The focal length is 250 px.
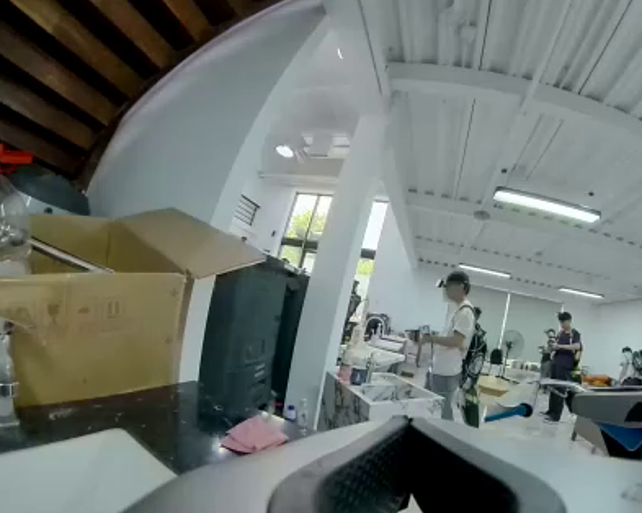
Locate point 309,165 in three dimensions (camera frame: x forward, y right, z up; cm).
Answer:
(467.7, -25.5, 167.0)

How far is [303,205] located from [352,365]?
14.102ft

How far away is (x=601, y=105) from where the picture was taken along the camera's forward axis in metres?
0.816

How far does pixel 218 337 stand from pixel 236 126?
0.906 metres

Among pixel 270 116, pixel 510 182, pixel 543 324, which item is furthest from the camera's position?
pixel 543 324

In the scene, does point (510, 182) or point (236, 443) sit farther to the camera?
point (510, 182)

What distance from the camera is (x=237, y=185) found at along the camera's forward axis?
3.339 ft

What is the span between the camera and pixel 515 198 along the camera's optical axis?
1.792 m

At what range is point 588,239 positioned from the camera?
1977mm

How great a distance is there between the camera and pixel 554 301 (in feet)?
9.451

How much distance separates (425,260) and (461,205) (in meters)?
1.378

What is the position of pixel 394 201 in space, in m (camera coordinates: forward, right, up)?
(3.035, 0.891, 0.714)

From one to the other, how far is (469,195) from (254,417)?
122.32 inches

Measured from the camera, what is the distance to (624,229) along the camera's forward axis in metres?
1.568

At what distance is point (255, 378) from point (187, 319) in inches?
22.28

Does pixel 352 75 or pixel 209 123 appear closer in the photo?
pixel 209 123

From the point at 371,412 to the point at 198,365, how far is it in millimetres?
692

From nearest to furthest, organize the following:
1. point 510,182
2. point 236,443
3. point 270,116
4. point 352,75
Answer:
point 236,443 → point 270,116 → point 352,75 → point 510,182

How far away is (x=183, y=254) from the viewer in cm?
68.9

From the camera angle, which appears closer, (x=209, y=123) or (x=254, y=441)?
(x=254, y=441)

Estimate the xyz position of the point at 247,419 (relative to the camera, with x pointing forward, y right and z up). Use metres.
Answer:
(0.497, -0.186, -0.350)

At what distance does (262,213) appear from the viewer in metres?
5.458

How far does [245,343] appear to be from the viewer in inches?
47.41
